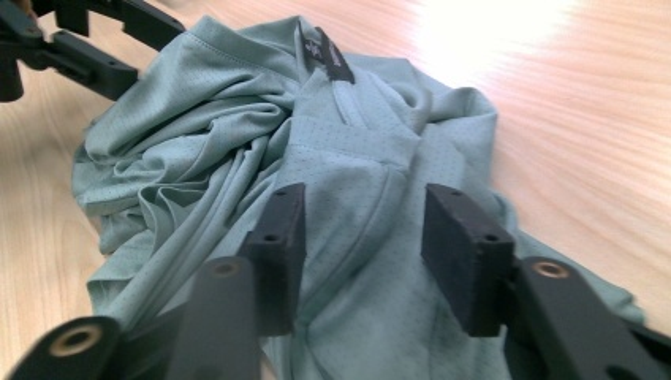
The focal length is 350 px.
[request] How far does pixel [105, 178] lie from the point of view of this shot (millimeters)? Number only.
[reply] 195
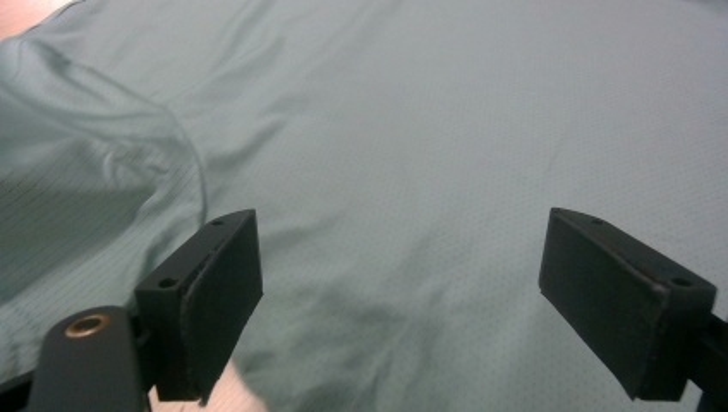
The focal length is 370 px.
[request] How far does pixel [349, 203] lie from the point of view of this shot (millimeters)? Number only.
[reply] 169
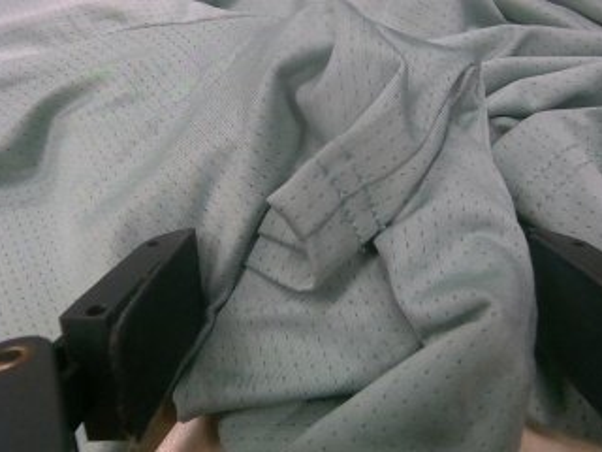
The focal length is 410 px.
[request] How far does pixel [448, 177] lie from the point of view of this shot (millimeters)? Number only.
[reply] 90
